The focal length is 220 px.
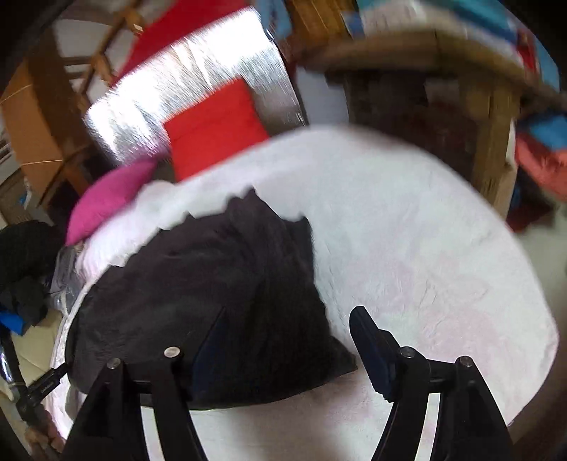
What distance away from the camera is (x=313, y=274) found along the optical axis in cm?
25.3

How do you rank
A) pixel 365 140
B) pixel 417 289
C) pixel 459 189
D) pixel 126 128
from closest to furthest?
pixel 417 289
pixel 459 189
pixel 365 140
pixel 126 128

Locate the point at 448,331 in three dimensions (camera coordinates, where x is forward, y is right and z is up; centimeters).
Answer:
(15.8, 15.6, -7.8)

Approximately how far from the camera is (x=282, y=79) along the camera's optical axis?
28.98 inches

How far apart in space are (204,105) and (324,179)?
709mm

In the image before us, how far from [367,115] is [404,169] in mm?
727

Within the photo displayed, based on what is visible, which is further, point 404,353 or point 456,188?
point 456,188

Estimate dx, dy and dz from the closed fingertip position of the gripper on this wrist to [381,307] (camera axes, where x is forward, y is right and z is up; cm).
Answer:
(7.1, 9.3, -2.1)

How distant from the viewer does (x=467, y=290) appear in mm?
175

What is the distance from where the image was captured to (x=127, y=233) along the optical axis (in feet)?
1.860

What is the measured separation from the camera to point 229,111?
0.714 metres

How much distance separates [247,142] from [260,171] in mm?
307

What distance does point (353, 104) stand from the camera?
2.702ft

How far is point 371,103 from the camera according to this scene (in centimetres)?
79.4

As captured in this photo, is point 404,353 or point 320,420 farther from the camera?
point 320,420

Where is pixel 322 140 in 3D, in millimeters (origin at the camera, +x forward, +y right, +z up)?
(543, 97, 300)

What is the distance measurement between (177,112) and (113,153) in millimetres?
424

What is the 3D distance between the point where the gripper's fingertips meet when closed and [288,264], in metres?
0.081

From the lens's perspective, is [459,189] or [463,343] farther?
[459,189]

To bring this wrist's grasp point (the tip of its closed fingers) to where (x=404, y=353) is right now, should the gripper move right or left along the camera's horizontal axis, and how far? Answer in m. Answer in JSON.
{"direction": "right", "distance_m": 0.046}

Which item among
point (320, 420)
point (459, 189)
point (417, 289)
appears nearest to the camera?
point (320, 420)

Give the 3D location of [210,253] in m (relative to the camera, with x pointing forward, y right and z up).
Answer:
(0.263, -0.096, -0.004)

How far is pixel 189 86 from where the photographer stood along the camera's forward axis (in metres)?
0.686

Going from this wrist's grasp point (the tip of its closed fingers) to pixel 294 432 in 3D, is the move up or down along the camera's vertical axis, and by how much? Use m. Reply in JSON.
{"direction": "down", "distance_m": 0.117}

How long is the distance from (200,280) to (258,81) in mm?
902

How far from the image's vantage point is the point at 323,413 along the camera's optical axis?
5.65 inches

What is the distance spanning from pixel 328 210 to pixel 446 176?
0.242 metres
